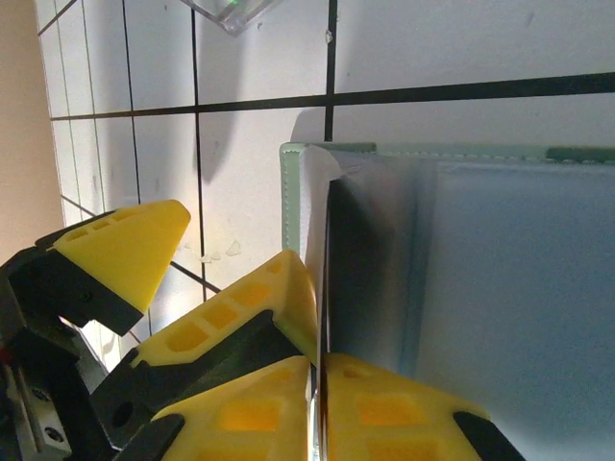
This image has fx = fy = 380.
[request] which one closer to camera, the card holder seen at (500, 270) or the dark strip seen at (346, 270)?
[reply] The nearer one is the card holder.
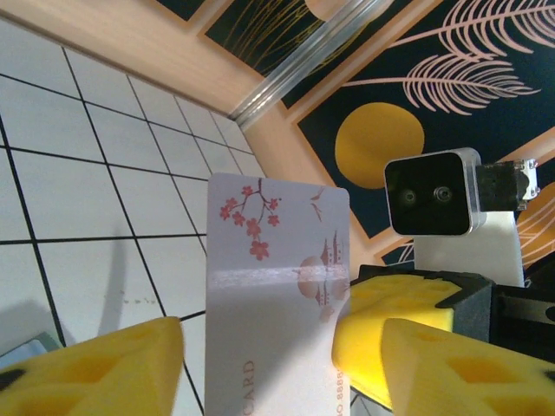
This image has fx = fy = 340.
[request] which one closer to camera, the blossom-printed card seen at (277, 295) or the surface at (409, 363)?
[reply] The nearer one is the surface at (409, 363).
